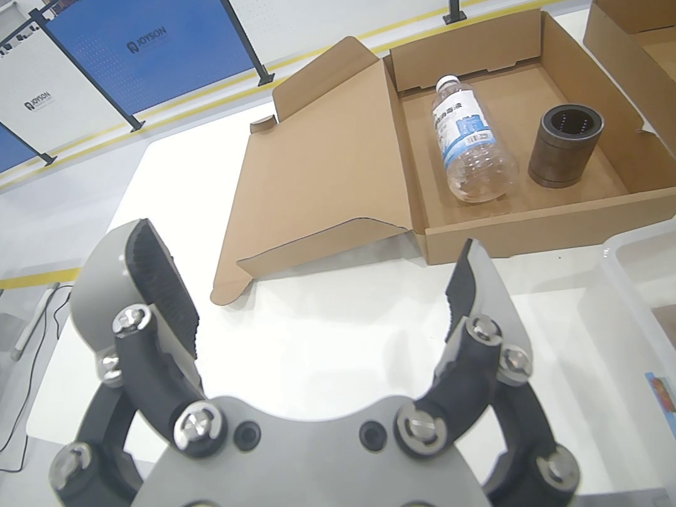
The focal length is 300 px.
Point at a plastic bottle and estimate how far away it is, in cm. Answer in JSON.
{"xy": [479, 168], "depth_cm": 29.2}
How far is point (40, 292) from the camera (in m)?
2.066
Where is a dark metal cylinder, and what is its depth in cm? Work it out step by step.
Pixel: (560, 156)
Edge pixels: (544, 186), (580, 105)
Size in the image = √((580 - 544)² + (186 - 105)²) = 89 px
Physical size ≈ 8.3 cm
Depth = focal length × physical size / size in the image = 300 × 8.3 / 89 = 28.0 cm
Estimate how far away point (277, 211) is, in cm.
40.2
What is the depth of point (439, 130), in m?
0.344
